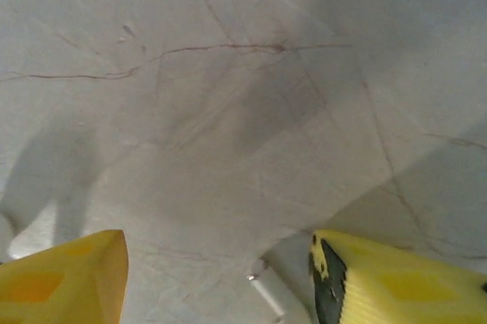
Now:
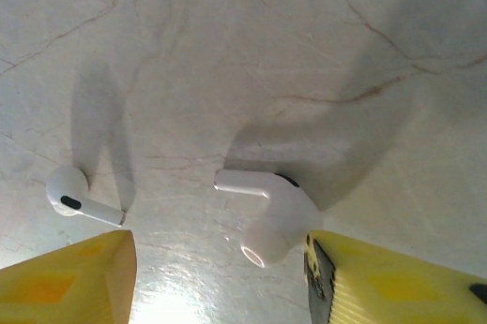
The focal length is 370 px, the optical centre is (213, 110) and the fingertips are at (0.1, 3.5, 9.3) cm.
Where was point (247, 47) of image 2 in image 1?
[274, 173]
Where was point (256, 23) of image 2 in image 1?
[294, 157]
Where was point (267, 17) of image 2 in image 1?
[308, 156]
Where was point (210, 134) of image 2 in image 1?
[196, 234]
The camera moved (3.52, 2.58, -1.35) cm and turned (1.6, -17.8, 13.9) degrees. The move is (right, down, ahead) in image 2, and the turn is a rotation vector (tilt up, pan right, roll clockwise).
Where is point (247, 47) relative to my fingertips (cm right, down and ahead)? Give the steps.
Match in image 1: (274, 173)
Lens distortion: small
Corrected for the turn = (274, 173) rotated by (-1.6, 17.8, -13.9) degrees = (420, 158)
Parallax in x = 420 − 247 = 173 px
Pixels from centre = 420 − 213 = 207 px
Depth = (focal length × move right − pixels from centre × move ahead) ÷ parallax = (370 × 3.52 − 207 × (-1.35)) ÷ 173 = (1302.4 − (-279.45)) ÷ 173 = 1581.85 ÷ 173 = 9.1 cm
Right of the camera = (x − centre x) × depth ÷ focal length = (247 − 213) × 9.1 ÷ 370 = 0.8 cm
Down from the camera = (y − centre y) × depth ÷ focal length = (47 − 110) × 9.1 ÷ 370 = -1.5 cm
From the fingertips = (right, down, depth) − fingertips = (0.8, -1.5, 9.1) − (0.1, 3.5, 9.3) = (0.7, -5.0, -0.2) cm
Between the fingers? no
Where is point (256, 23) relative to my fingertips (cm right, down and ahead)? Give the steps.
Match in image 1: (294, 157)
Lens distortion: small
Corrected for the turn = (294, 157) rotated by (-1.6, 17.8, -13.9) degrees = (439, 136)
Parallax in x = 439 − 256 = 183 px
Pixels from centre = 439 − 213 = 226 px
Depth = (focal length × move right − pixels from centre × move ahead) ÷ parallax = (370 × 3.52 − 226 × (-1.35)) ÷ 183 = (1302.4 − (-305.1)) ÷ 183 = 1607.5 ÷ 183 = 8.8 cm
Right of the camera = (x − centre x) × depth ÷ focal length = (256 − 213) × 8.8 ÷ 370 = 1.0 cm
Down from the camera = (y − centre y) × depth ÷ focal length = (23 − 110) × 8.8 ÷ 370 = -2.1 cm
From the fingertips = (right, down, depth) − fingertips = (1.0, -2.1, 8.8) − (0.1, 3.5, 9.3) = (0.9, -5.6, -0.5) cm
Between the fingers? no
